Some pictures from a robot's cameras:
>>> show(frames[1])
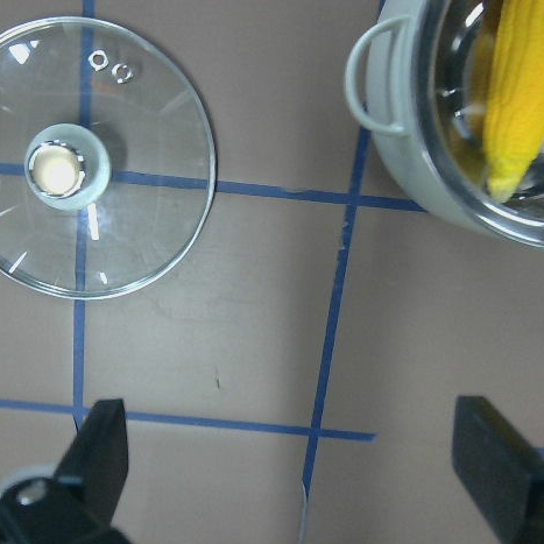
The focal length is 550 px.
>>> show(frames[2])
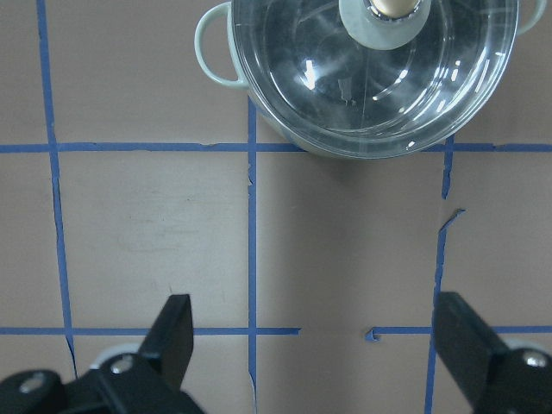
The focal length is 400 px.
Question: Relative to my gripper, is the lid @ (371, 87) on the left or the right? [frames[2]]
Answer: right

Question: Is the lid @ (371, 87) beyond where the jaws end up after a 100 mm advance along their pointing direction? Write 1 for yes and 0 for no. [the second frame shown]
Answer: 1

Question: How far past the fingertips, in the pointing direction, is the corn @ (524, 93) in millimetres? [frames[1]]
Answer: around 246 mm

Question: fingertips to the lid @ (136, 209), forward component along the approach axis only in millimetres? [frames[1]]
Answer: around 343 mm

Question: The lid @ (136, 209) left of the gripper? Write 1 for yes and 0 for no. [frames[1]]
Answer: 1

